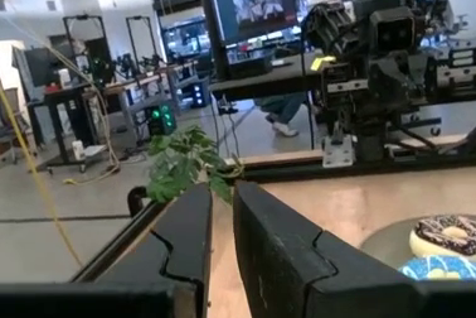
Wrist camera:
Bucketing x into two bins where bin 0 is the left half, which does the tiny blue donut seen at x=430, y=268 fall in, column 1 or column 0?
column 1

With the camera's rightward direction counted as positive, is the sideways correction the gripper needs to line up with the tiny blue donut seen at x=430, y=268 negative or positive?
positive

